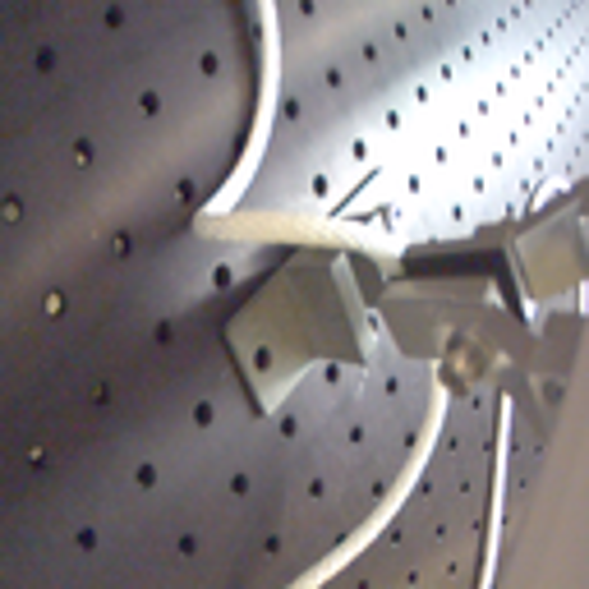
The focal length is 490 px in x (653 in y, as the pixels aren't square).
### Determine the additional camera distance of pixel (398, 39) over pixel (319, 282).
A: 13 mm B: 50 mm C: 20 mm D: 31 mm
B

### Is pixel (80, 39) further back in the scene than pixel (259, 467)?
A: Yes B: No
B

### Out of pixel (388, 485) and pixel (269, 186), which is closer in?
A: pixel (388, 485) B: pixel (269, 186)
B

### what depth is pixel (62, 568) at
A: 461 mm B: 240 mm C: 65 mm D: 125 mm
D

